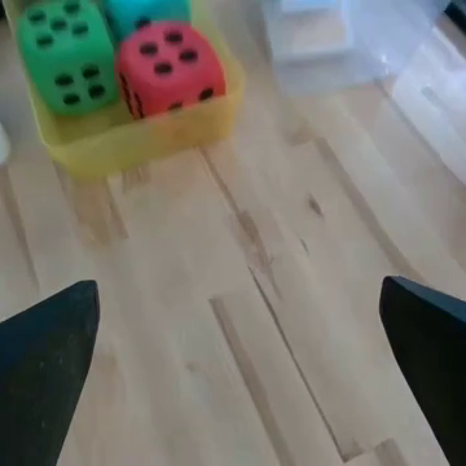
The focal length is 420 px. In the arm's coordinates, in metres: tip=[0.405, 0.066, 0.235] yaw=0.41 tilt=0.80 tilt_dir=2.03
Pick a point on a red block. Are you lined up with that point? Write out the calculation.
Red block: at (170, 71)
Where the gripper would land if lowered straight down: (240, 388)
Error right in the picture: about -0.055 m
Error up in the picture: about 0.254 m
Picture right, in the arm's axes = (cos(yaw), sin(yaw)) = (cos(0.41), sin(0.41)) = (0.917, 0.399)
Picture up, in the arm's axes = (-sin(yaw), cos(yaw)) = (-0.399, 0.917)
Move = error right * picture right + error up * picture up = -0.055 * (0.917, 0.399) + 0.254 * (-0.399, 0.917) = (-0.152, 0.211) m
New position = tip + move = (0.405, 0.066) + (-0.152, 0.211) = (0.253, 0.277) m
Distance to move = sqrt((-0.152)^2 + 0.211^2) = 0.260 m
Lined up (within 0.02 m)? 0.260 >= 0.02, so no
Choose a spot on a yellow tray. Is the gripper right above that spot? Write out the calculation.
Yellow tray: at (101, 143)
Where the gripper would land if lowered straight down: (240, 388)
Error right in the picture: about -0.118 m
Error up in the picture: about 0.200 m
Picture right, in the arm's axes = (cos(yaw), sin(yaw)) = (cos(0.41), sin(0.41)) = (0.917, 0.399)
Picture up, in the arm's axes = (-sin(yaw), cos(yaw)) = (-0.399, 0.917)
Move = error right * picture right + error up * picture up = -0.118 * (0.917, 0.399) + 0.200 * (-0.399, 0.917) = (-0.188, 0.136) m
New position = tip + move = (0.405, 0.066) + (-0.188, 0.136) = (0.217, 0.202) m
Distance to move = sqrt((-0.188)^2 + 0.136^2) = 0.232 m
Lined up (within 0.02 m)? 0.232 >= 0.02, so no
